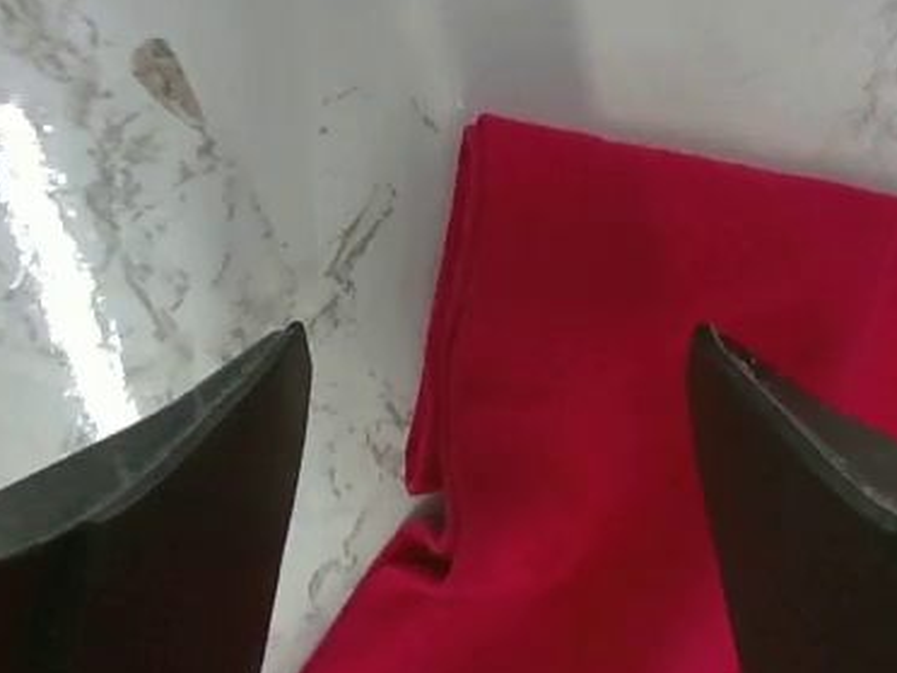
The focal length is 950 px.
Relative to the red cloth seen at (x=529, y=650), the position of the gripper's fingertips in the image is higher.
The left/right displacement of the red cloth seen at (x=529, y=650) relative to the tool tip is 0.6 centimeters to the right.
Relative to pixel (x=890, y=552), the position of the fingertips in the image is higher.
